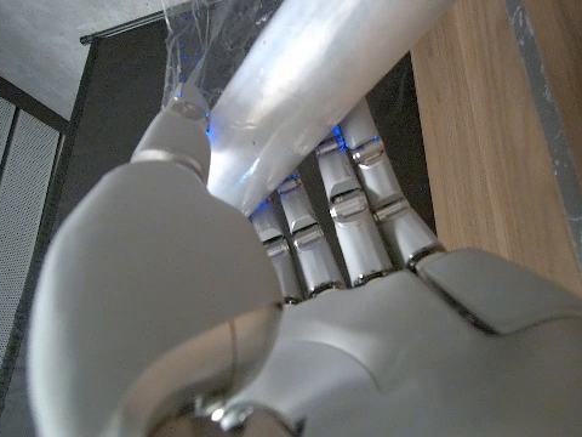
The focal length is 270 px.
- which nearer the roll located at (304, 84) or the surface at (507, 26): the roll located at (304, 84)
